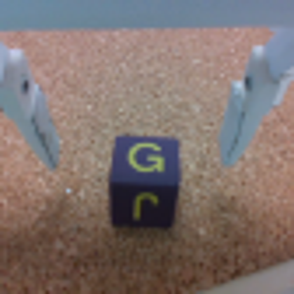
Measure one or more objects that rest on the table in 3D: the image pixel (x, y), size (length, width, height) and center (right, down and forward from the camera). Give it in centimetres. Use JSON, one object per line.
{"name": "dark purple cube", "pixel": [145, 180], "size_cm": [3.5, 3.3, 3.5], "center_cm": [-0.1, 1.9, 19.7]}

